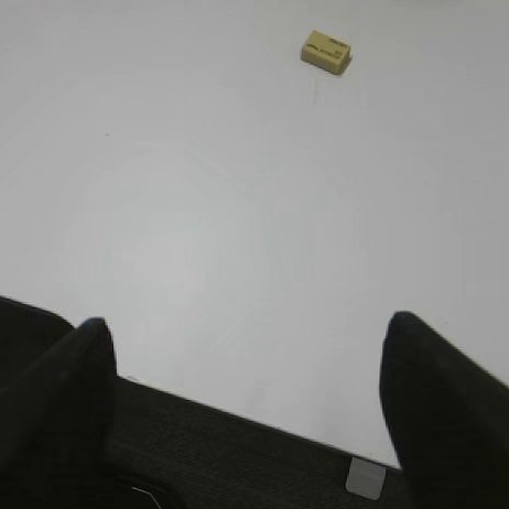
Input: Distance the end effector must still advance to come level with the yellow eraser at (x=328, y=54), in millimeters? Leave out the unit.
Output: 314
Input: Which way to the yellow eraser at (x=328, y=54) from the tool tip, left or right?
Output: right
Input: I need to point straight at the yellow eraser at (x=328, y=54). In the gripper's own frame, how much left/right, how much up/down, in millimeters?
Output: 62 to the right / 36 up
